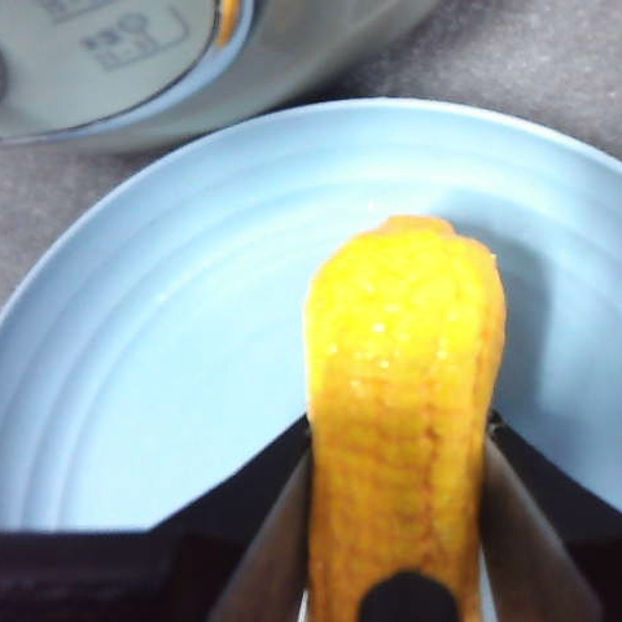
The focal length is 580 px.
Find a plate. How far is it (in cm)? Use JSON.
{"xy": [139, 369], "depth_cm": 15.3}
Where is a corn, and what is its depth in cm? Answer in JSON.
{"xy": [404, 307], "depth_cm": 10.1}
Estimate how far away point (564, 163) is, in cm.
12.2
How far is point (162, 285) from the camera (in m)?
0.153
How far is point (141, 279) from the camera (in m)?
0.152
